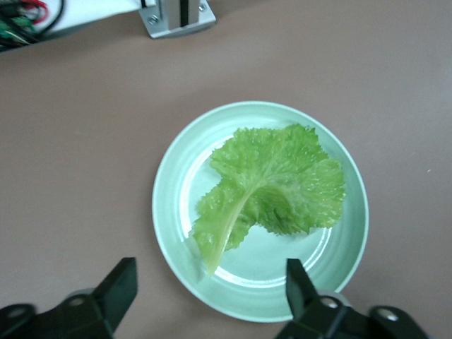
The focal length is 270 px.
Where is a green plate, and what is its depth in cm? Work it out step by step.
Pixel: (245, 289)
Opposite edges: (167, 261), (351, 157)
Apparent span = sqrt((351 - 167)^2 + (261 - 157)^2) = 211 px
Actual span ≈ 19.4 cm
Depth = focal length * actual span / apparent span = 270 * 19.4 / 211 = 24.8 cm
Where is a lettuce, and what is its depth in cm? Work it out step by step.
Pixel: (281, 185)
Opposite edges: (197, 213), (331, 159)
Apparent span = sqrt((331 - 197)^2 + (213 - 159)^2) = 144 px
Actual span ≈ 13.3 cm
Depth = focal length * actual span / apparent span = 270 * 13.3 / 144 = 24.9 cm
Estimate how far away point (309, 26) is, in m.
0.341
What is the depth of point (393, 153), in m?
0.306
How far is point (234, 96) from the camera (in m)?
0.298
